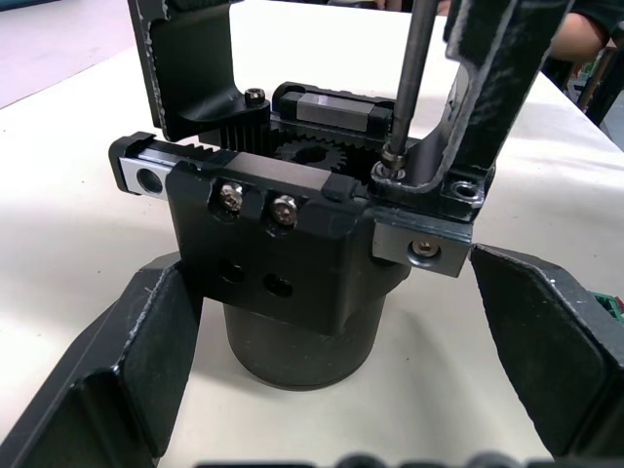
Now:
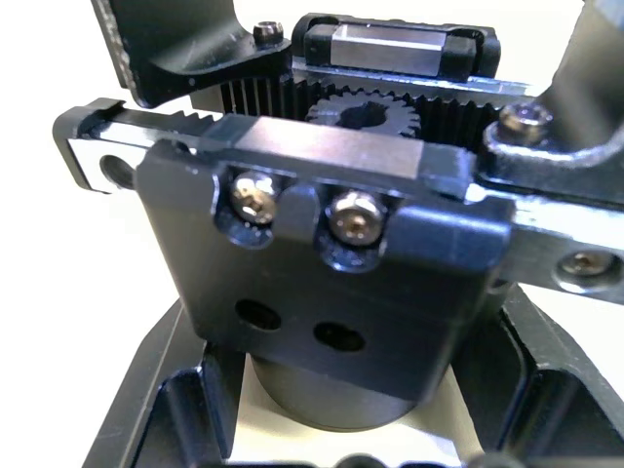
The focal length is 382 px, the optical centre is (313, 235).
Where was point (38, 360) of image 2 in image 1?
[53, 334]
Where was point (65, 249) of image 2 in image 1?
[80, 247]
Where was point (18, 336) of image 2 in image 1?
[37, 315]
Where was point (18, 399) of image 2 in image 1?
[35, 363]
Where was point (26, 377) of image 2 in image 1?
[43, 347]
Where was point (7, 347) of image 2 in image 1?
[28, 323]
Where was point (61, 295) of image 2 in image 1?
[75, 285]
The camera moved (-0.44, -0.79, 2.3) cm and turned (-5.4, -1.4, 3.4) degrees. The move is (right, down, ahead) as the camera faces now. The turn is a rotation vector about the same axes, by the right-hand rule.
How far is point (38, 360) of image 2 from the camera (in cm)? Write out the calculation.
Same point in image 1: (53, 334)
Lens distortion: small
With the camera's turn undone = (53, 334) rotated by (5.4, 1.4, -3.4) degrees = (77, 309)
Shift in y = 309 − 360 = -51 px
Pixels from centre = 309 − 235 = 74 px
Depth = (focal length × move down − pixels from centre × move ahead) / shift = (382 × (-0.79) − 74 × 2.3) / (-51) = (-301.78 − 170.2) / (-51) = -471.98 / (-51) = 9.3 cm
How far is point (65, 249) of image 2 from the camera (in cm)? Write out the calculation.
Same point in image 1: (80, 247)
Lens distortion: small
With the camera's turn undone = (80, 247) rotated by (5.4, 1.4, -3.4) degrees = (93, 224)
Shift in x = 93 − 65 = 28 px
Pixels from centre = 93 − 313 = -220 px
Depth = (focal length × move right − pixels from centre × move ahead) / shift = (382 × (-0.44) − (-220) × 2.3) / 28 = (-168.08 − (-506)) / 28 = 337.92 / 28 = 12.1 cm
